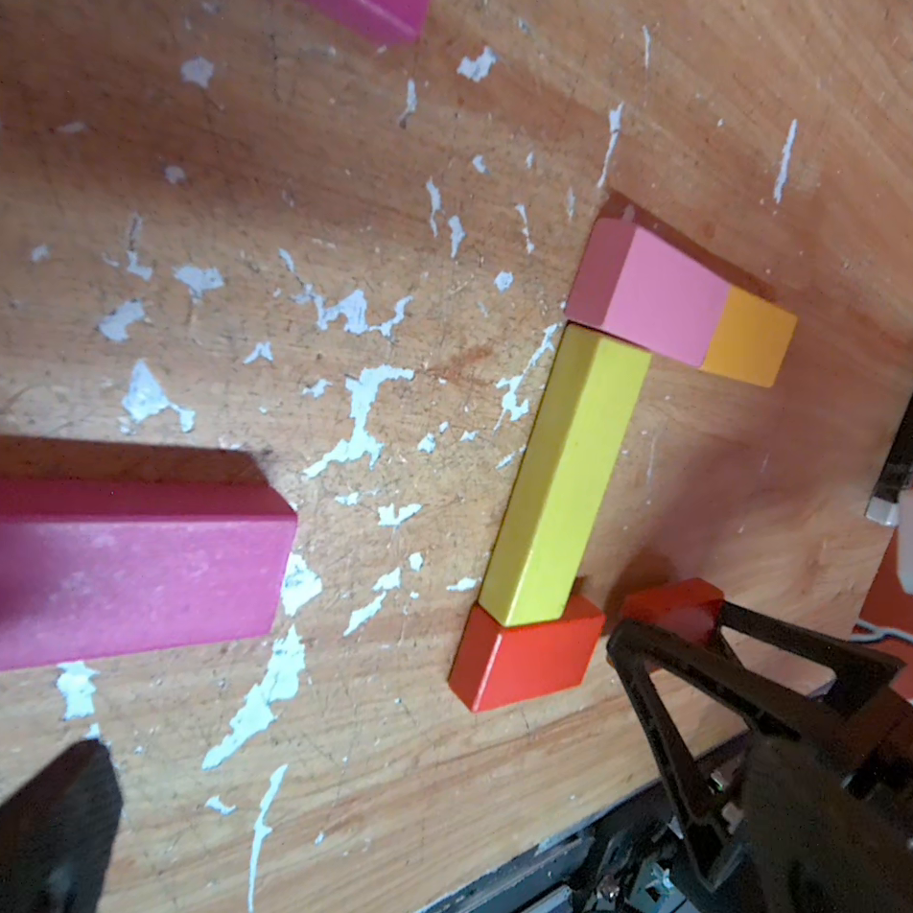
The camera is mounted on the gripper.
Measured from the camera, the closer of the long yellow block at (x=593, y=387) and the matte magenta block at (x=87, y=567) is the matte magenta block.
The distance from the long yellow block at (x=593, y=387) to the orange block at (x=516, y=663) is 8.8 cm.
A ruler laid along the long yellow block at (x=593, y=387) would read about 8.8 cm.
